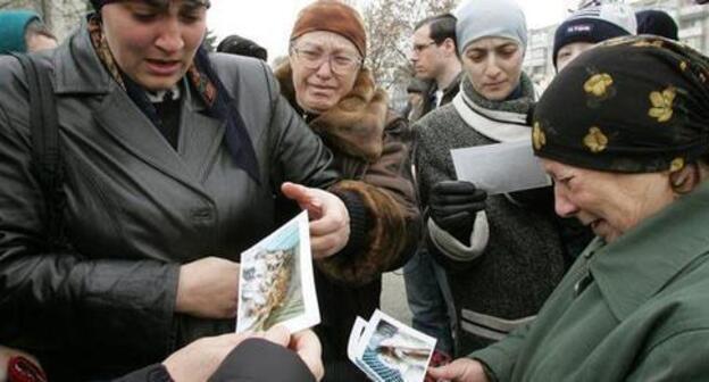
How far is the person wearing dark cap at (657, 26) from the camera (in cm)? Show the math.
Edges: (636, 19), (677, 26)
Physical size ~ 21.5 cm
Apparent size = sqrt((677 - 636)**2 + (26 - 19)**2) = 42 px
Focal length ~ 620 px
Depth = focal length * physical size / apparent size = 620 * 21.5 / 42 = 317.4 cm
